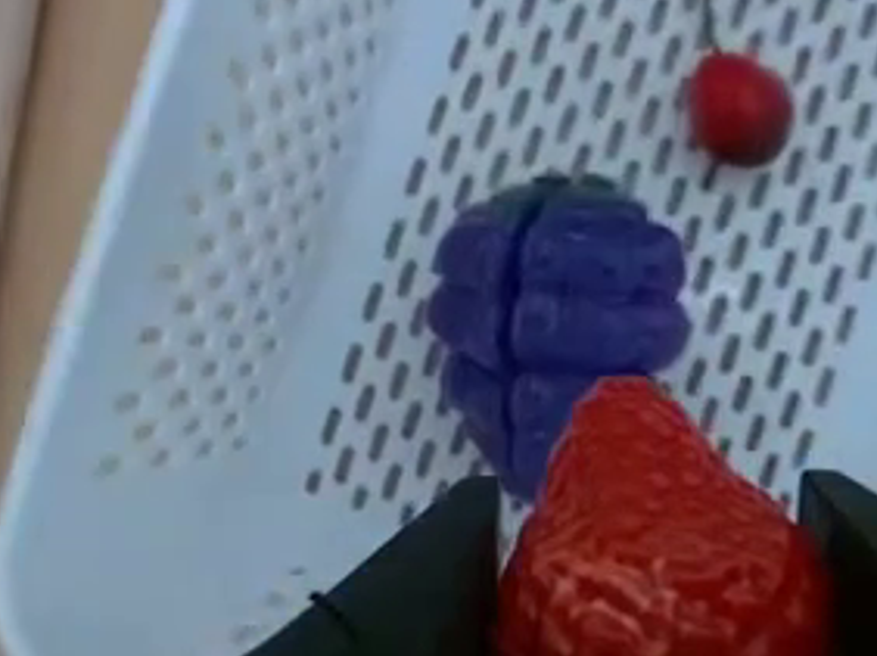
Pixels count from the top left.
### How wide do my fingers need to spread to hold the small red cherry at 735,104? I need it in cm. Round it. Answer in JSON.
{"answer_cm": 2}

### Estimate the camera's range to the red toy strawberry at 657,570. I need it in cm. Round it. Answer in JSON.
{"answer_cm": 9}

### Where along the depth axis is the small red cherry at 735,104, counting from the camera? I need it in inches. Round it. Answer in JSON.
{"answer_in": 8}

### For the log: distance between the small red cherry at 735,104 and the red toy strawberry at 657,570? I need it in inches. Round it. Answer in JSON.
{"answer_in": 6}

